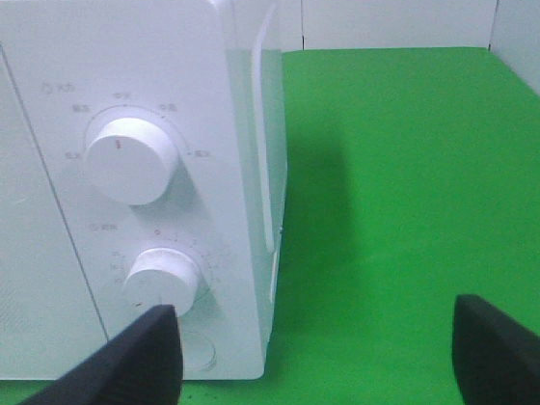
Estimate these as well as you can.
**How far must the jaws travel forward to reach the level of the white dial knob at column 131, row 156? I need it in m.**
0.104 m

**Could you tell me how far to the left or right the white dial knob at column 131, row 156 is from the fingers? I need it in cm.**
Left by 7.5 cm

